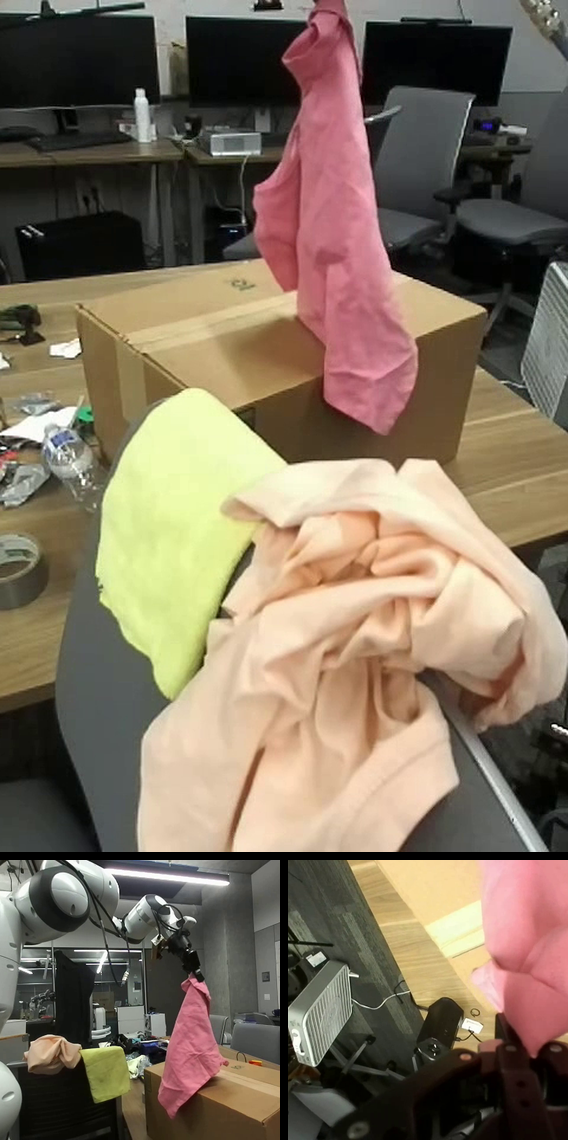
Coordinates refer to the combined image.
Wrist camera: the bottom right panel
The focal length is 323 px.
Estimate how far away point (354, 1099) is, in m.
2.738
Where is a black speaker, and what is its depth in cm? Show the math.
Position in the image: (441, 1024)
Edges: (423, 1024), (456, 1036)
Size in pixels = √((456 − 423)² + (1036 − 1024)²) = 35 px
Actual size ≈ 10.6 cm
Depth = focal length × actual size ÷ size in pixels = 323 × 10.6 ÷ 35 = 97.8 cm
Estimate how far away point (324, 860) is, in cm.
161.6
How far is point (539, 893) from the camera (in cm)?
15.1
